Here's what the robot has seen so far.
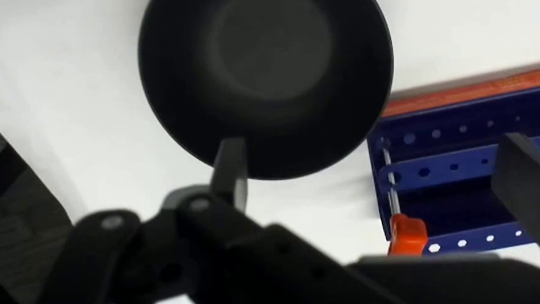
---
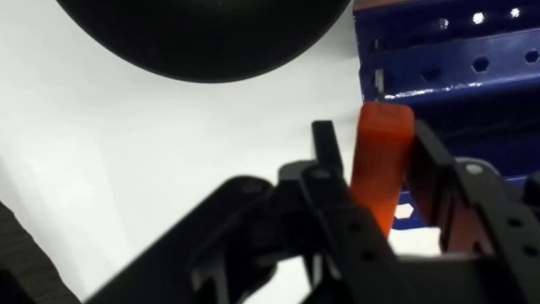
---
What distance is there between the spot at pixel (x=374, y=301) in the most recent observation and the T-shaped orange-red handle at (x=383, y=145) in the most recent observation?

The distance of the spot at pixel (x=374, y=301) in the most recent observation from the T-shaped orange-red handle at (x=383, y=145) in the most recent observation is about 82 mm.

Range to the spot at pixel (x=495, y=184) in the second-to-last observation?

The spot at pixel (x=495, y=184) in the second-to-last observation sits 156 mm from the camera.

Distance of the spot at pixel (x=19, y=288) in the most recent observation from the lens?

The camera is separated from the spot at pixel (x=19, y=288) in the most recent observation by 1726 mm.

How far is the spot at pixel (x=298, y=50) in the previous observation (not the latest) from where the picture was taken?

The spot at pixel (x=298, y=50) in the previous observation (not the latest) appears at a camera distance of 374 mm.

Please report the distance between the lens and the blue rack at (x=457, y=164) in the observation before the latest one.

Seen from the camera, the blue rack at (x=457, y=164) in the observation before the latest one lies at a depth of 350 mm.

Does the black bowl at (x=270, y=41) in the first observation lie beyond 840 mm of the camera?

no

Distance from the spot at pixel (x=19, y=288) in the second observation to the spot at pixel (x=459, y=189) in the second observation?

Taking depth into account, the spot at pixel (x=459, y=189) in the second observation and the spot at pixel (x=19, y=288) in the second observation are 1933 mm apart.

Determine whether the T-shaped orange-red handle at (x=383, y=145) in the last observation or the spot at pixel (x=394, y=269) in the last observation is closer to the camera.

Depth-wise, of the T-shaped orange-red handle at (x=383, y=145) in the last observation and the spot at pixel (x=394, y=269) in the last observation, the nearer is the spot at pixel (x=394, y=269) in the last observation.

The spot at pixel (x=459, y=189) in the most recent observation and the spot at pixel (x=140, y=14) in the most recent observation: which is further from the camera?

Comparing how far the spot at pixel (x=459, y=189) in the most recent observation and the spot at pixel (x=140, y=14) in the most recent observation are from the camera, the farther is the spot at pixel (x=140, y=14) in the most recent observation.

